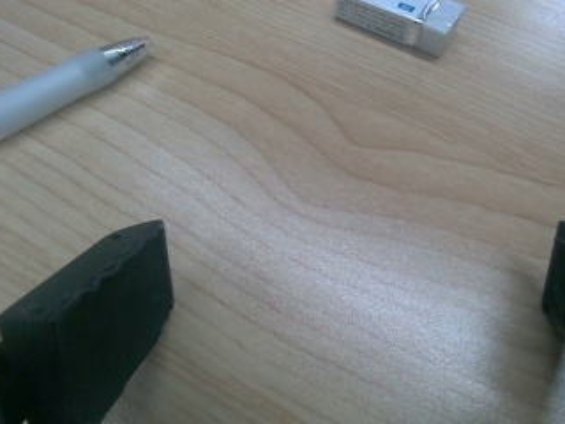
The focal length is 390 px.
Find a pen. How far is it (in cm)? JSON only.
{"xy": [36, 87], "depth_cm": 11.8}
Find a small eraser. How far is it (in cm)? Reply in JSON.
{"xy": [401, 20], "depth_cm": 13.1}
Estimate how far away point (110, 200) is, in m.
0.11
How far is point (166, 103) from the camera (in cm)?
12.7
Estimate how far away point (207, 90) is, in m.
0.13
